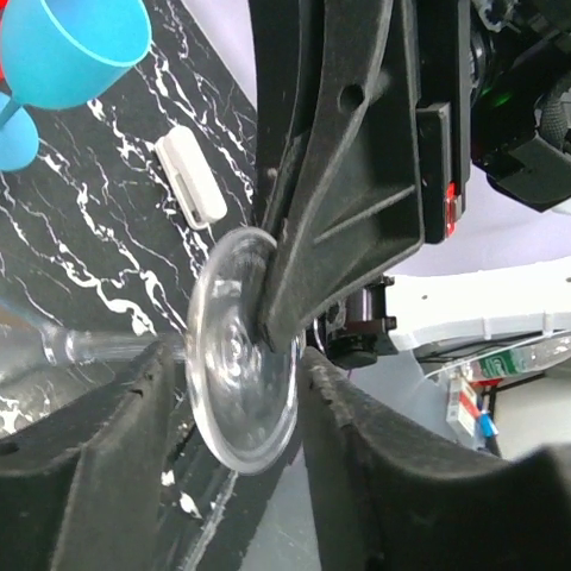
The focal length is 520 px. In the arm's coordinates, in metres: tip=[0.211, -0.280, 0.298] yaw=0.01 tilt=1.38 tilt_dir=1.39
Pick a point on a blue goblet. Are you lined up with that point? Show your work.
Blue goblet: at (73, 42)
Spot straight below the gripper: (216, 356)
Gap right in the image ≈ -0.019 m
Gap up in the image ≈ 0.206 m
Image right, in the arm's axes = (cos(yaw), sin(yaw)) = (cos(0.01), sin(0.01)) = (1.000, 0.010)
Image up, in the arm's axes = (-sin(yaw), cos(yaw)) = (-0.010, 1.000)
Move = gap right · image right + gap up · image up = -0.019 · (1.000, 0.010) + 0.206 · (-0.010, 1.000) = (-0.021, 0.206) m
New position = tip + move = (0.211, -0.280) + (-0.021, 0.206) = (0.190, -0.074) m
Length of the move = √((-0.021)² + 0.206²) = 0.207 m
Lined up (within 0.02 m)? 0.207 ≥ 0.02, so no
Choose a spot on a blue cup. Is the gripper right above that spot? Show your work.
Blue cup: at (100, 24)
Spot straight below the gripper: (216, 356)
Gap right in the image ≈ 0.008 m, after correcting for the viewing angle (in raw pixels, the point is left of the landing spot)
Gap up in the image ≈ 0.270 m
Image right, in the arm's axes = (cos(yaw), sin(yaw)) = (cos(0.01), sin(0.01)) = (1.000, 0.010)
Image up, in the arm's axes = (-sin(yaw), cos(yaw)) = (-0.010, 1.000)
Move = gap right · image right + gap up · image up = 0.008 · (1.000, 0.010) + 0.270 · (-0.010, 1.000) = (0.005, 0.270) m
New position = tip + move = (0.211, -0.280) + (0.005, 0.270) = (0.216, -0.010) m
Length of the move = √(0.005² + 0.270²) = 0.270 m
Lined up (within 0.02 m)? 0.270 ≥ 0.02, so no
